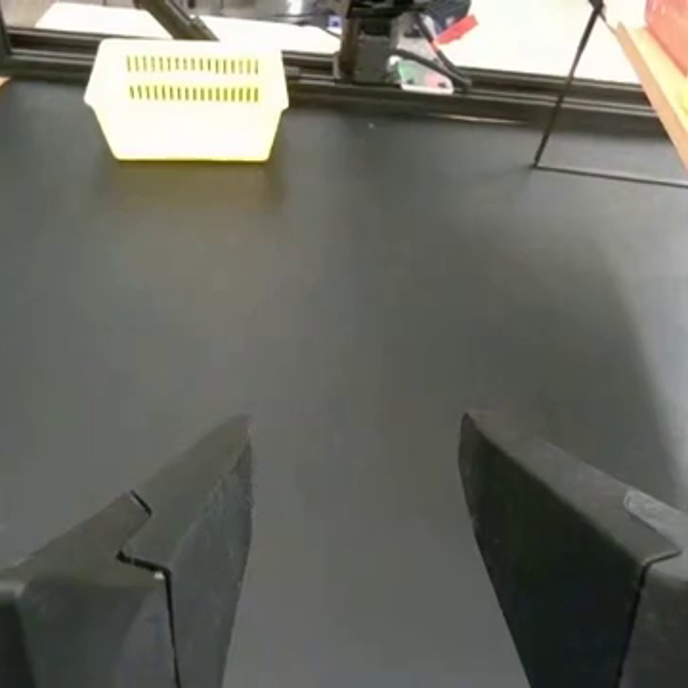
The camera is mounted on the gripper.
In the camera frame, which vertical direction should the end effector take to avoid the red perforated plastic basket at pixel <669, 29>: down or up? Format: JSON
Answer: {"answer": "down"}
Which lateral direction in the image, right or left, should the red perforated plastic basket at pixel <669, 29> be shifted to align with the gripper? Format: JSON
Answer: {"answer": "left"}
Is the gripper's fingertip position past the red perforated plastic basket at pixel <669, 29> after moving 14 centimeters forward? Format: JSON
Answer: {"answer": false}
